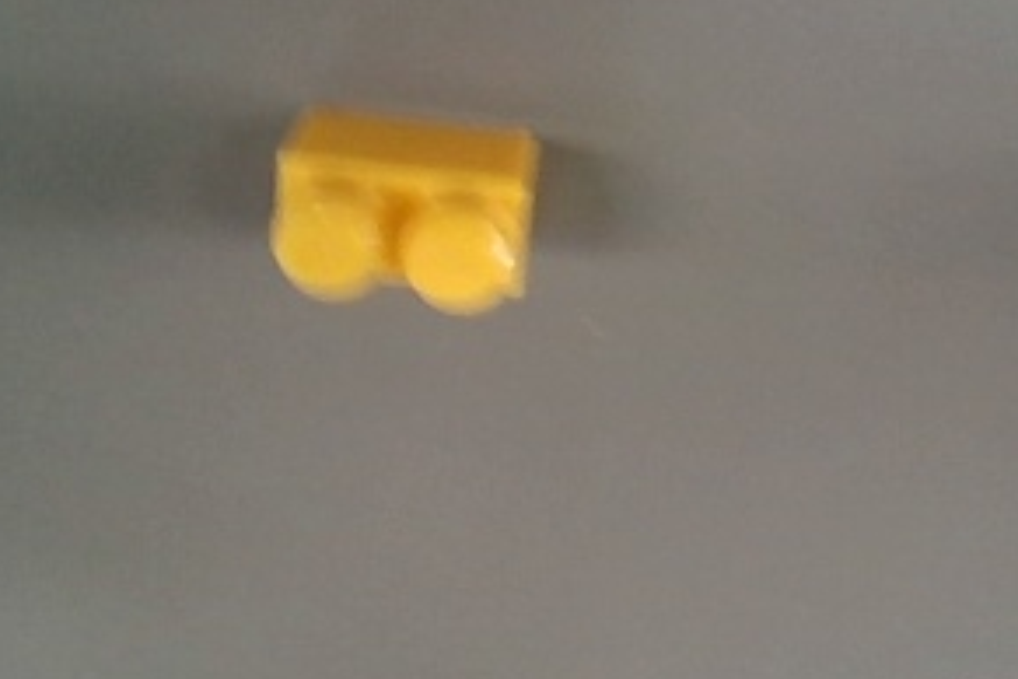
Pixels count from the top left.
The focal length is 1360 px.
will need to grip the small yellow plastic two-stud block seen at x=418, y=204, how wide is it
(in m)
0.064 m.

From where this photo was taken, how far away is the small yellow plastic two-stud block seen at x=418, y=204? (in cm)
34.5 cm.

